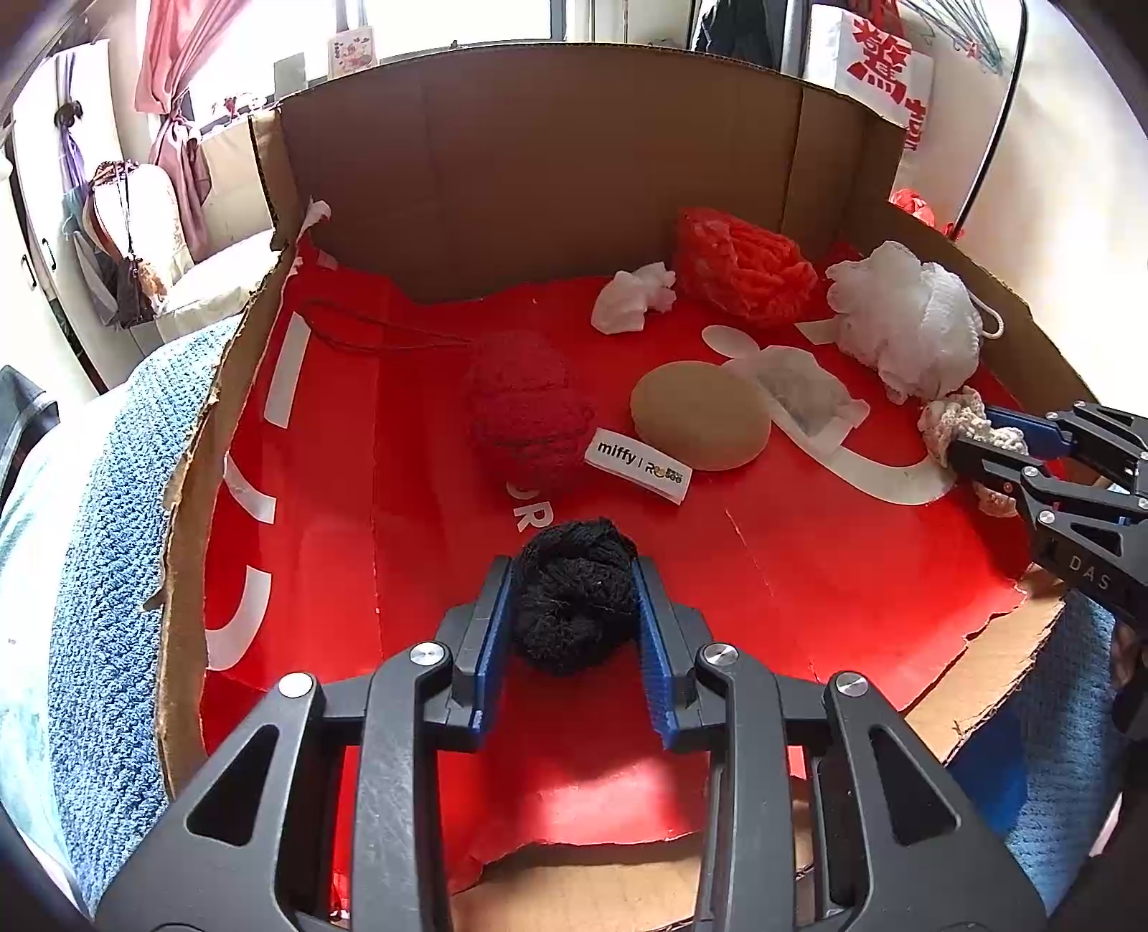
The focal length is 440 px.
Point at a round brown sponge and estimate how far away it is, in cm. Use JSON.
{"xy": [699, 412], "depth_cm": 16.0}
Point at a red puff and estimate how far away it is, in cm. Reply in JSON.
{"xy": [747, 269], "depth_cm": 18.6}
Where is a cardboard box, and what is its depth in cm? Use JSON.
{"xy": [444, 163], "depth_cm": 16.9}
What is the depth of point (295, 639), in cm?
9.0
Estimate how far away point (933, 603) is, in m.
0.116
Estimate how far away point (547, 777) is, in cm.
9.2
